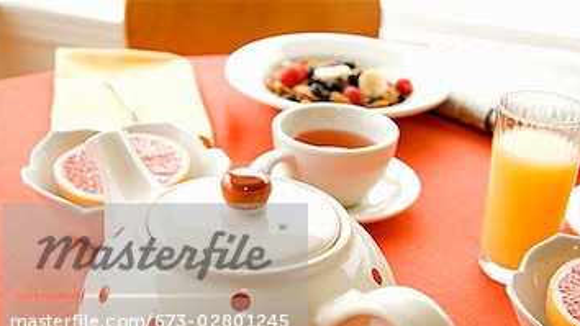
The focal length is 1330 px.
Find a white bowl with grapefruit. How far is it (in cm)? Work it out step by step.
Location: (82, 171)
Edges: (27, 185), (220, 149)
Size in the image = √((220 - 27)² + (185 - 149)²) = 196 px
Real size ≈ 15.1 cm
Distance from the camera = focal length · real size / size in the image = 1330 · 15.1 / 196 = 102.5 cm
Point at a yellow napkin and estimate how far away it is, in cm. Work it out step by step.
Location: (141, 84)
Edges: (54, 84), (200, 97)
Size in the image = √((200 - 54)² + (97 - 84)²) = 147 px
Real size ≈ 13.5 cm
Distance from the camera = focal length · real size / size in the image = 1330 · 13.5 / 147 = 122.1 cm
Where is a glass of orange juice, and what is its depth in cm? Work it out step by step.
Location: (530, 174)
Edges: (498, 280), (554, 94)
Size in the image = √((554 - 498)² + (280 - 94)²) = 194 px
Real size ≈ 14.8 cm
Distance from the camera = focal length · real size / size in the image = 1330 · 14.8 / 194 = 101.5 cm
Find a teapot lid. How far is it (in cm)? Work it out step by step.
Location: (246, 215)
Edges: (148, 212), (339, 223)
Size in the image = √((339 - 148)² + (223 - 212)²) = 191 px
Real size ≈ 11.2 cm
Distance from the camera = focal length · real size / size in the image = 1330 · 11.2 / 191 = 78.0 cm
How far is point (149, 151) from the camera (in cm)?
104.8
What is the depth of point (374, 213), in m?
1.056
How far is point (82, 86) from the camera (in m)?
1.218
